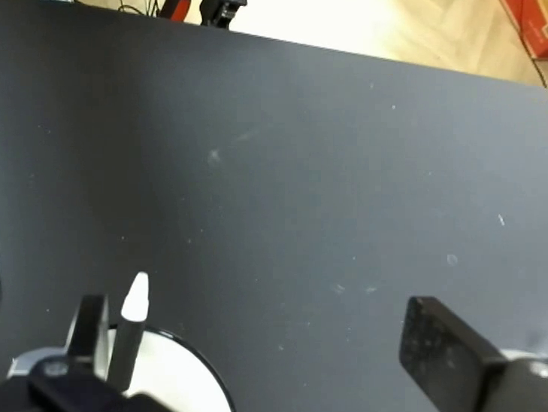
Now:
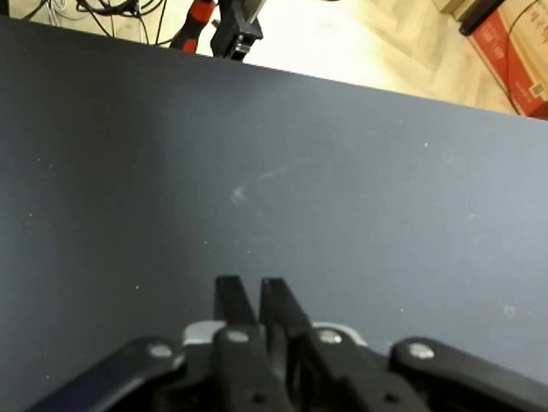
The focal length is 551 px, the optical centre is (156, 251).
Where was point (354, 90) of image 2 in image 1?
[331, 54]
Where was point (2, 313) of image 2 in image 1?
[10, 259]
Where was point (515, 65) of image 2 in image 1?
[530, 3]
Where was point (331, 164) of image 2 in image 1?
[302, 127]
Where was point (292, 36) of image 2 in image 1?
out of view
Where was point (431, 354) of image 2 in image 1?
on the gripper
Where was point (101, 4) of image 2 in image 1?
out of view
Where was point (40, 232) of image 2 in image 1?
[41, 190]
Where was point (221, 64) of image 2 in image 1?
[207, 33]
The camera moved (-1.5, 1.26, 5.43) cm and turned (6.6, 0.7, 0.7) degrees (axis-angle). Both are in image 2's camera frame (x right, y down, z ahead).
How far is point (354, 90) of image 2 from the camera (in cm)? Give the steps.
Match in image 1: (331, 54)
Lens distortion: small
Without the rotation = (331, 54) rotated by (-6.6, -0.7, -0.7) degrees = (316, 122)
Parallax in x = 316 − 354 = -38 px
Pixels from centre = 316 − 156 = 160 px
Depth = (focal length × move right − pixels from centre × move ahead) ÷ parallax = (551 × (-1.5) − 160 × 5.43) ÷ (-38) = (-826.5 − 868.8) ÷ (-38) = -1695.3 ÷ (-38) = 44.6 cm
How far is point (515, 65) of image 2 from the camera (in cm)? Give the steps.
Match in image 1: (530, 3)
Lens distortion: small
Without the rotation = (530, 3) rotated by (-6.6, -0.7, -0.7) degrees = (502, 73)
Parallax in x = 502 − 515 = -13 px
Pixels from centre = 502 − 156 = 346 px
Depth = (focal length × move right − pixels from centre × move ahead) ÷ parallax = (551 × (-1.5) − 346 × 5.43) ÷ (-13) = (-826.5 − 1878.78) ÷ (-13) = -2705.28 ÷ (-13) = 208.1 cm
